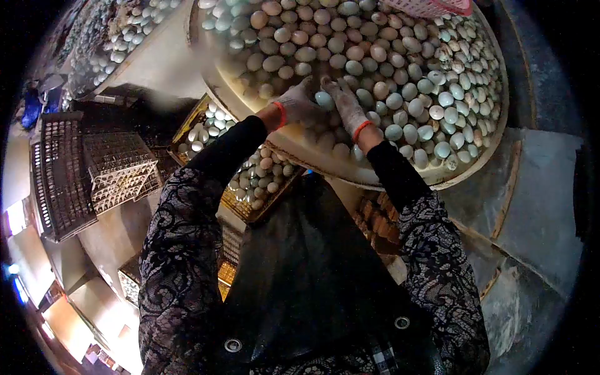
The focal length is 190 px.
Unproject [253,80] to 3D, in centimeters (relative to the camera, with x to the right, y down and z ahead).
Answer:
(-9.8, -26.0, 38.2)

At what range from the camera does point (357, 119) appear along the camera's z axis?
34.7 centimetres

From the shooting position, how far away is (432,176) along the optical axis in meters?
0.393

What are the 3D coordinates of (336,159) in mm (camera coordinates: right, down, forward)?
(87, -73, 407)

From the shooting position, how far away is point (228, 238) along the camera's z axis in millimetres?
1346

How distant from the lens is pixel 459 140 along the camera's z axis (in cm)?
36.0

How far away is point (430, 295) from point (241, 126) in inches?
13.36

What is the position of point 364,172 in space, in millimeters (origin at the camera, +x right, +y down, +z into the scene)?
(149, -43, 398)

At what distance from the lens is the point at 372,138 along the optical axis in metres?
0.351

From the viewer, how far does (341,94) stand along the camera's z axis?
35.0cm

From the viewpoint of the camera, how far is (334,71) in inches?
15.05

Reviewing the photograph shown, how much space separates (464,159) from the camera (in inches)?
14.49

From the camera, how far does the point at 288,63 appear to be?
0.377 m
